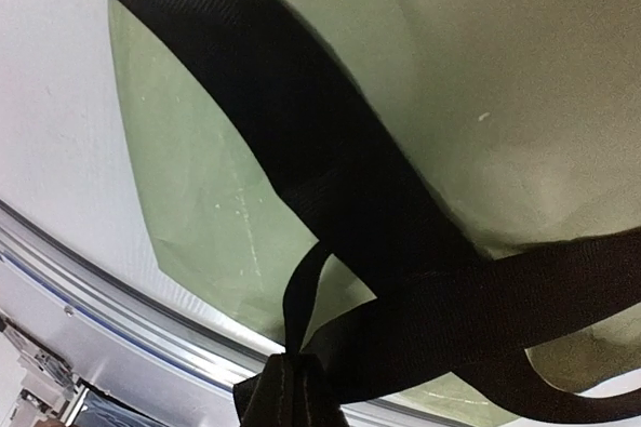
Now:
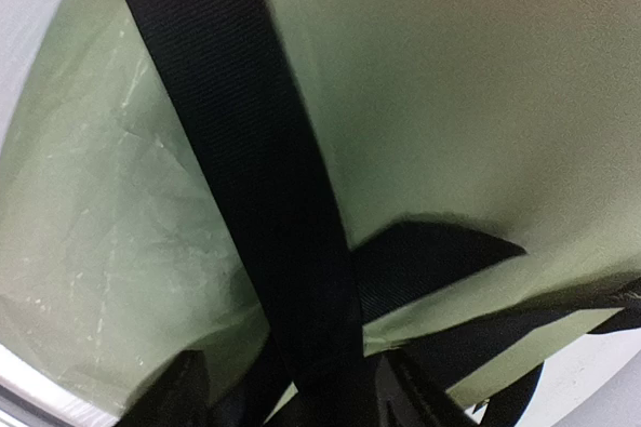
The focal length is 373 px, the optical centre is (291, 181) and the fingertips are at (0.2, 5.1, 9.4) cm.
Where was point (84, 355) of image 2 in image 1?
[250, 287]
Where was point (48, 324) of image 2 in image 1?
[212, 262]
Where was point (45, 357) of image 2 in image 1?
[218, 293]
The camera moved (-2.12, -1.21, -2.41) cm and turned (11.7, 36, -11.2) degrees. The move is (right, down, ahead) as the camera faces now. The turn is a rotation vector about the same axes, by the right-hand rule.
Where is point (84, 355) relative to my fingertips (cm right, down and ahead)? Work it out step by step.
Match in image 1: (250, 287)
Lens distortion: too large to triangulate
Depth ≈ 11.2 cm
Right of the camera ≈ -7.6 cm
Down from the camera ≈ 6.4 cm
From the fingertips = (right, down, depth) − fingertips = (-7.6, 6.4, 11.2) − (0.2, 5.1, 9.4) = (-7.8, 1.3, 1.8) cm
Between the fingers? no
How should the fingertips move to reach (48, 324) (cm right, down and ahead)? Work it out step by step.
Match in image 1: (212, 262)
Lens distortion: too large to triangulate
Depth ≈ 10.6 cm
Right of the camera ≈ -8.6 cm
Down from the camera ≈ 5.1 cm
From the fingertips = (right, down, depth) − fingertips = (-8.6, 5.1, 10.6) − (0.2, 5.1, 9.4) = (-8.8, 0.0, 1.2) cm
Between the fingers? no
